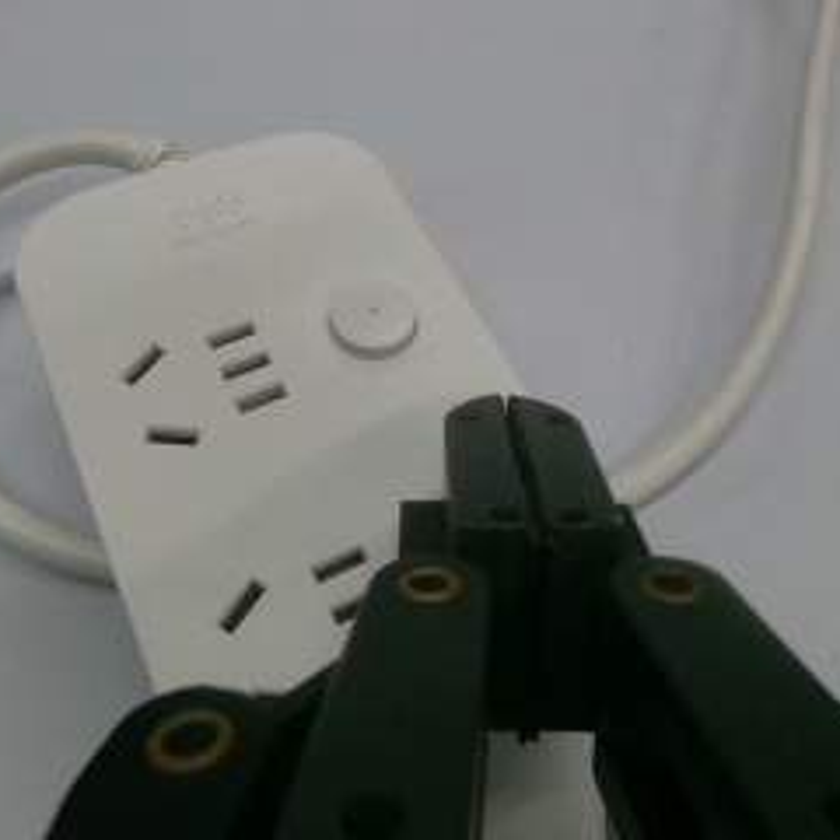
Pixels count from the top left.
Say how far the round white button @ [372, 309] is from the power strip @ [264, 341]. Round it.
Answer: Roughly 2 cm
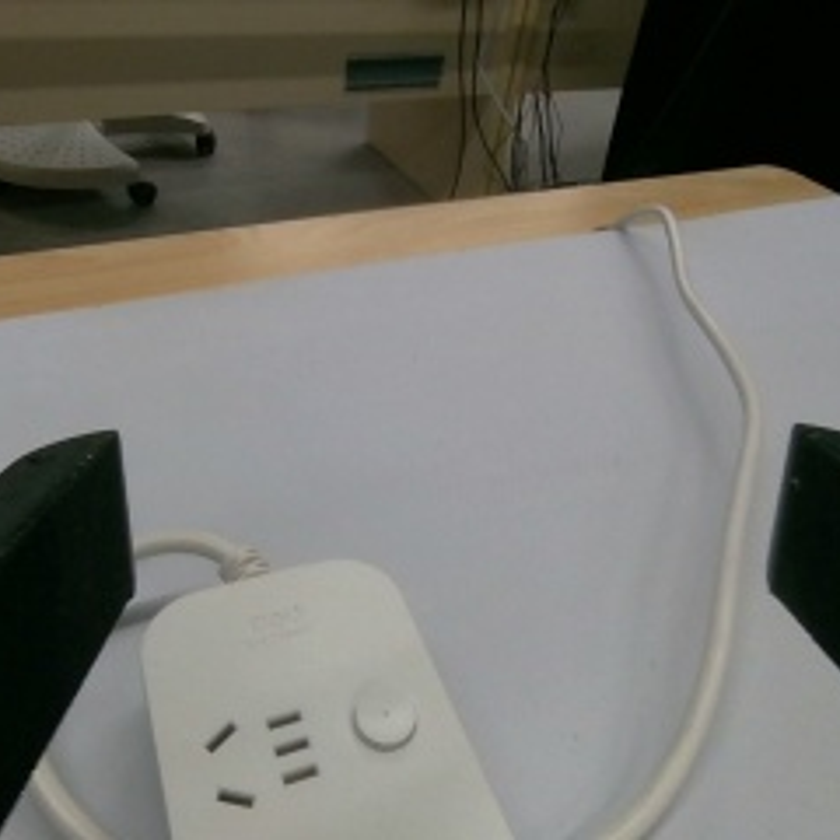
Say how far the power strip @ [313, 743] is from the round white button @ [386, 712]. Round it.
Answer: Roughly 2 cm
